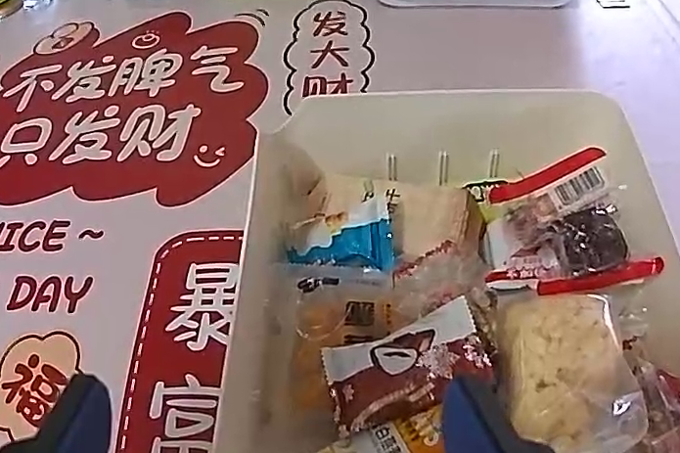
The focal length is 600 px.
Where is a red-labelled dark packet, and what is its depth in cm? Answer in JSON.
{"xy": [577, 229], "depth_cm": 30.0}
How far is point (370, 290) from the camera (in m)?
0.34
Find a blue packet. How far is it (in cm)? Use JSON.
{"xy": [342, 239], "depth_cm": 37.1}
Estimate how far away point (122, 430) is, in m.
0.35
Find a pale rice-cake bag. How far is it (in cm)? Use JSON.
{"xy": [563, 371], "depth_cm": 25.0}
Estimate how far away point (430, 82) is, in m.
0.52
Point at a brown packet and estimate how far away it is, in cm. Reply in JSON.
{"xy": [406, 371], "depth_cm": 28.0}
